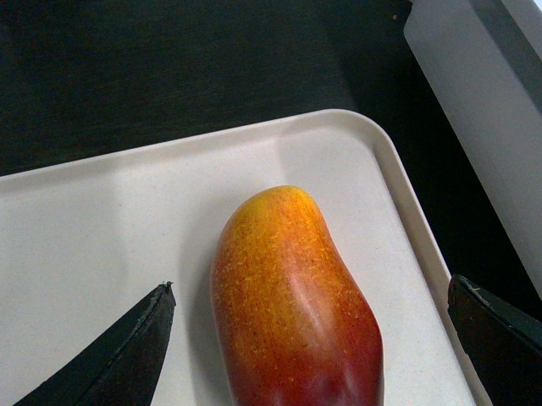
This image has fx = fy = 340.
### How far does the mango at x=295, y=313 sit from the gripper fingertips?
Around 2.3 centimetres

